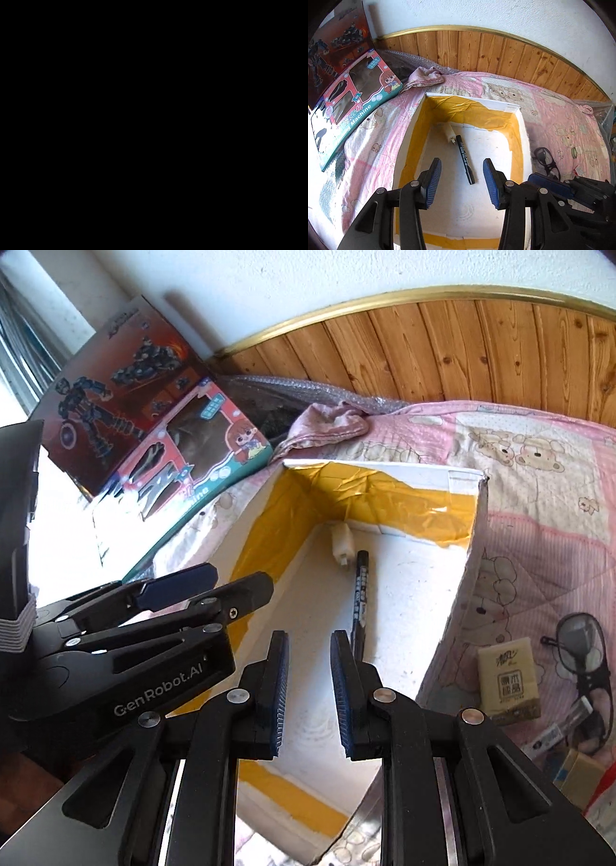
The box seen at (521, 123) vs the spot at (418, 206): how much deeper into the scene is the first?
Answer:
17 centimeters
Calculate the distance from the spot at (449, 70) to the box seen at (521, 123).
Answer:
42 centimeters
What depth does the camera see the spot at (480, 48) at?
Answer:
40 centimeters
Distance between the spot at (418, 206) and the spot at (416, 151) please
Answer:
21 centimeters
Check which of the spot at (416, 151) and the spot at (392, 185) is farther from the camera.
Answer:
The spot at (416, 151)
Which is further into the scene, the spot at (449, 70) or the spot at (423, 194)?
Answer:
The spot at (449, 70)
